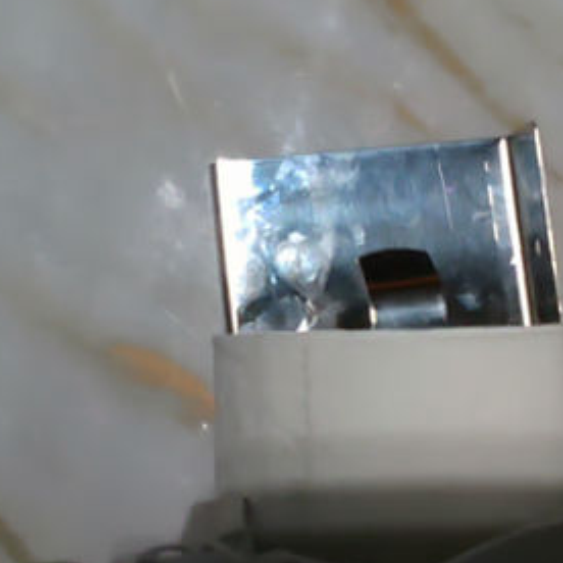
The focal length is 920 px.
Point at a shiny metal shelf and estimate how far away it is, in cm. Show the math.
Location: (380, 225)
Endpoints: (219, 256), (548, 226)
Span in pixels = √((548 − 219)² + (256 − 226)²) = 330 px
True span ≈ 10.5 cm
Distance = focal length × true span ÷ span in pixels = 920 × 10.5 ÷ 330 = 29.3 cm
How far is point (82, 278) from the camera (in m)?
0.294
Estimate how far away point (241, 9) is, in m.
0.300
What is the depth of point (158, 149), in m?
0.297
